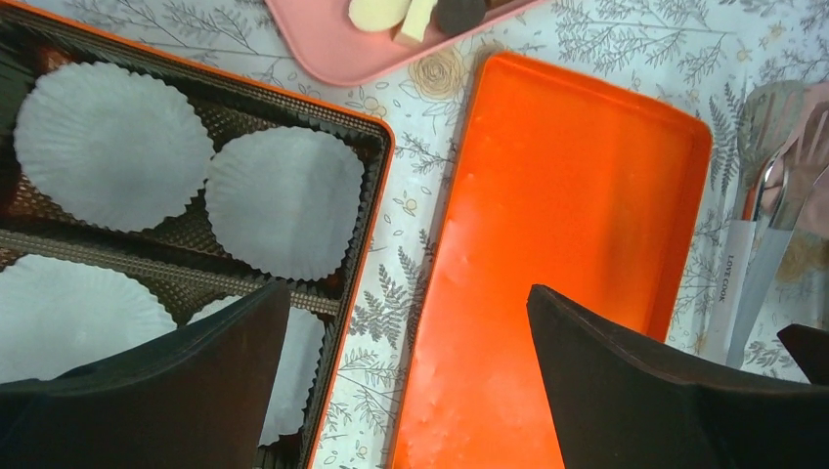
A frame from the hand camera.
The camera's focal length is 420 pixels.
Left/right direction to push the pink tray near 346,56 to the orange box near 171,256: left.
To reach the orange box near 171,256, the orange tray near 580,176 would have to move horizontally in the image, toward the left.
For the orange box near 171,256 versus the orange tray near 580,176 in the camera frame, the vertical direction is down.
